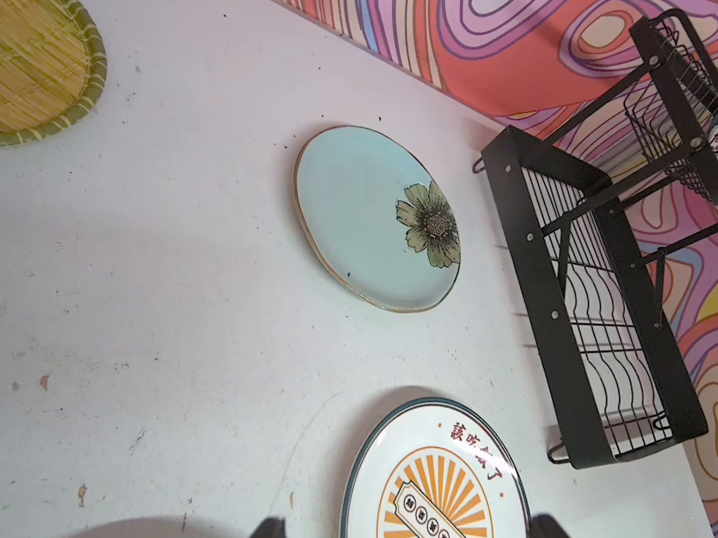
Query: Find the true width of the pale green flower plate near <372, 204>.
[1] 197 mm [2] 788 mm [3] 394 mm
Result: 1
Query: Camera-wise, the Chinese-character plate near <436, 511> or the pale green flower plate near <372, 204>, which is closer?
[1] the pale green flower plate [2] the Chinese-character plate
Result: 2
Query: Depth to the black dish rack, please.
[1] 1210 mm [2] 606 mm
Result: 2
